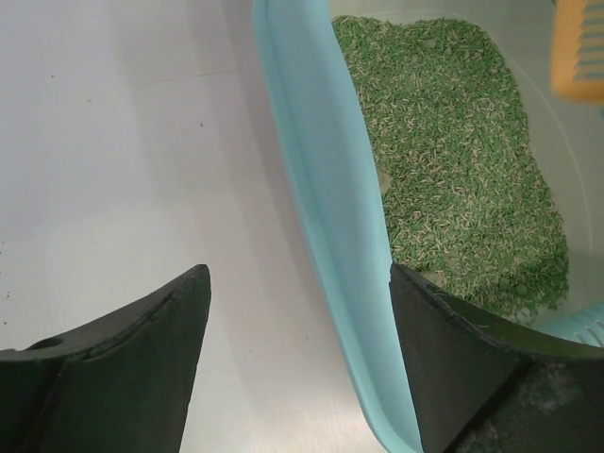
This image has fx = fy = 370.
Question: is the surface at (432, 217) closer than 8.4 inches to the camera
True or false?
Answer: false

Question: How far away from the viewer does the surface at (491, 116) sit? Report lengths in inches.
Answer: Around 16.4 inches.

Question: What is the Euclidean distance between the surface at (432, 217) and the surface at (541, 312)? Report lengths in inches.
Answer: I'd say 6.8 inches.

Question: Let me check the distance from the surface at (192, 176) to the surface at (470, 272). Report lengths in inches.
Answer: Estimated: 11.9 inches.

